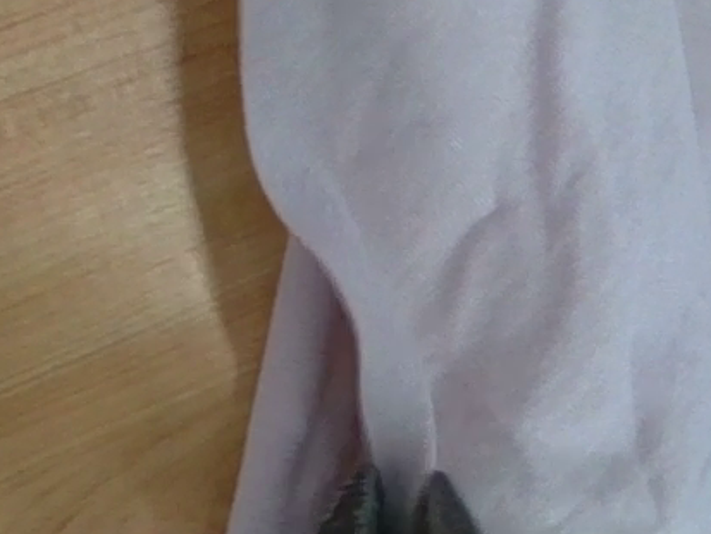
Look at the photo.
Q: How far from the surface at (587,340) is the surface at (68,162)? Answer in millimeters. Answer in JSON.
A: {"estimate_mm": 75}
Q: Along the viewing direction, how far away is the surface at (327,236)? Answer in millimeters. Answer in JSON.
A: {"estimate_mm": 152}
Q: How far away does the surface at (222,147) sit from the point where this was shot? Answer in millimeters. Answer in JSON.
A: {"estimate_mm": 153}
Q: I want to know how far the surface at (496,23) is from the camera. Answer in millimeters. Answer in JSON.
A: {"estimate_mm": 154}
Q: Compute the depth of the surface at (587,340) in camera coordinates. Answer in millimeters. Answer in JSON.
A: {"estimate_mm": 159}
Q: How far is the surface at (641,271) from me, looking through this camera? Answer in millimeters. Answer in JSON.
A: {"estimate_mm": 164}
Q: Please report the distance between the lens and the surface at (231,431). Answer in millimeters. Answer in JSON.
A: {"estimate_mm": 162}
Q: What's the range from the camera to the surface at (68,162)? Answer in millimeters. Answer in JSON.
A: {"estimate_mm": 146}
